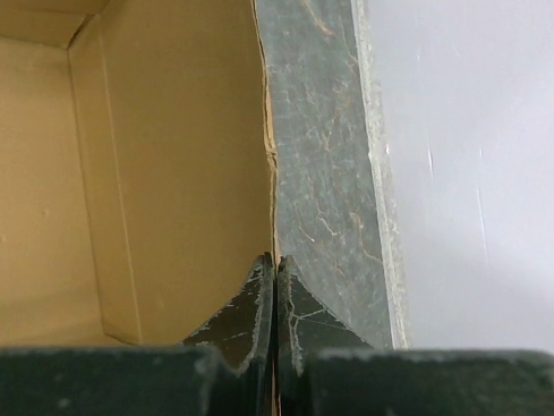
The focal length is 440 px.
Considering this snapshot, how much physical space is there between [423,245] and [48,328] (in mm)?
491

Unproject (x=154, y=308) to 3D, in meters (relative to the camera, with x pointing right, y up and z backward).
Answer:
(-0.078, -0.064, -0.281)

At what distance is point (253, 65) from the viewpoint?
17.4 cm

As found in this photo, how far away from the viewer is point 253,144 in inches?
7.10

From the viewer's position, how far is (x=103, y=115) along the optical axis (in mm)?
311

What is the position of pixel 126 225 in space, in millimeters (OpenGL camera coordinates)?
(-103, -12, -302)

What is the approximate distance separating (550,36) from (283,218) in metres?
0.366

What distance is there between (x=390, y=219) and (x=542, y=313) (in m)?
0.233

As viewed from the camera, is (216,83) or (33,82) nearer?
(216,83)

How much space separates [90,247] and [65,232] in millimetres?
22

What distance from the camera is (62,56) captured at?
1.143 ft

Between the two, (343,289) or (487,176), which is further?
(343,289)

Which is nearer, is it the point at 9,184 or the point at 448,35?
the point at 9,184

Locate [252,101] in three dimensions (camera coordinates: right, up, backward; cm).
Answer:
(-1.0, 4.2, -17.7)

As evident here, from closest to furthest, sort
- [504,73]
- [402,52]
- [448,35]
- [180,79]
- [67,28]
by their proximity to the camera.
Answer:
1. [180,79]
2. [67,28]
3. [504,73]
4. [448,35]
5. [402,52]

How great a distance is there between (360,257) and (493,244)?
176mm

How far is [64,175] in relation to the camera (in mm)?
347

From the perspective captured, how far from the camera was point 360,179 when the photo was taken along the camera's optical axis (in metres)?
0.649

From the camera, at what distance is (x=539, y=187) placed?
1.705 feet

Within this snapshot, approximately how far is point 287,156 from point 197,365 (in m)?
0.523

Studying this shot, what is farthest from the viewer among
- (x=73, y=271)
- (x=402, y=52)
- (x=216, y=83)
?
(x=402, y=52)

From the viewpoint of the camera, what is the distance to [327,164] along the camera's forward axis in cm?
60.2

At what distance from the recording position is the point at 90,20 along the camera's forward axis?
0.313 metres
